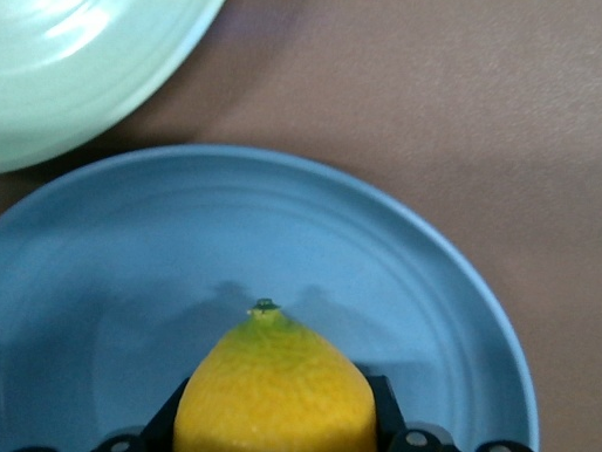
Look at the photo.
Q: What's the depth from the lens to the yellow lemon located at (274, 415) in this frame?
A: 10.6 cm
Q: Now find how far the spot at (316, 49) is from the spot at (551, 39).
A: 7.1 cm
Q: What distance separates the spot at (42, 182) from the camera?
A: 15.3 cm
